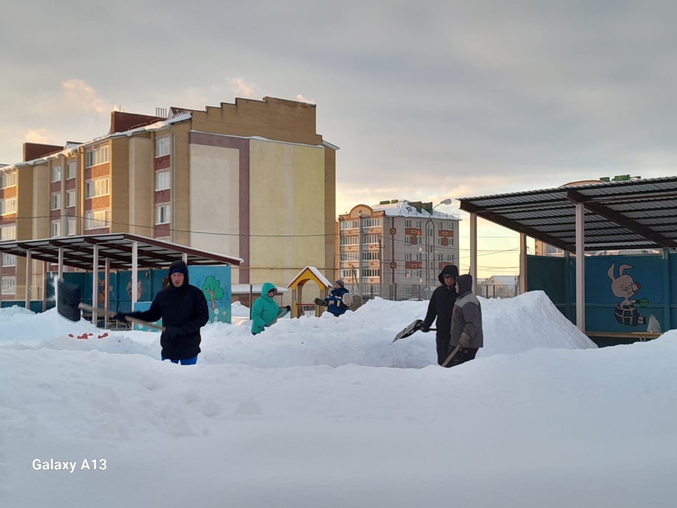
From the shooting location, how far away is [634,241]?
837 inches

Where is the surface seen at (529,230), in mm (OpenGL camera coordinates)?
(5427, 670, -19922)

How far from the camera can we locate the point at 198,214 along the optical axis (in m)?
43.2

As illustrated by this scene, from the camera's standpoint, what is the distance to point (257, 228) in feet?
148

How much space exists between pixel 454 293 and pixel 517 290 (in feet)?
78.2

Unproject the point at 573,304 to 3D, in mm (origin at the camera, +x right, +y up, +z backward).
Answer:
(6891, -1468, -20562)

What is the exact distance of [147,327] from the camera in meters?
22.3

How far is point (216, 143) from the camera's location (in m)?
43.9

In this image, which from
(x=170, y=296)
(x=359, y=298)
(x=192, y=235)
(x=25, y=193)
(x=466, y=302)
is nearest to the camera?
(x=170, y=296)

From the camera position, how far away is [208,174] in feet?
144

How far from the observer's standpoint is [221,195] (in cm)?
4416

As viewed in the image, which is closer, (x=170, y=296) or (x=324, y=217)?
(x=170, y=296)

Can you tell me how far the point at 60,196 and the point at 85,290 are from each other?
89.1 feet

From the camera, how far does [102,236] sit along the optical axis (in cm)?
2058

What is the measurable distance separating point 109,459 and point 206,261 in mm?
21043

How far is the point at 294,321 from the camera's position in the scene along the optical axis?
54.2 feet

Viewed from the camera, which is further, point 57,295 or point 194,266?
point 194,266

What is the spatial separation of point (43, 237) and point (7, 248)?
3201cm

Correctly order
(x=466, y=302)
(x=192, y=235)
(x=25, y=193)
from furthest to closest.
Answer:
1. (x=25, y=193)
2. (x=192, y=235)
3. (x=466, y=302)

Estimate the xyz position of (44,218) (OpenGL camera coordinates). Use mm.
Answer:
(-23654, 2869, -56250)

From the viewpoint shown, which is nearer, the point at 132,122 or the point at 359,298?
the point at 359,298

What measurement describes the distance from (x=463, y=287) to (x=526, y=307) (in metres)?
7.97

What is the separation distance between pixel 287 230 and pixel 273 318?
32.8 metres
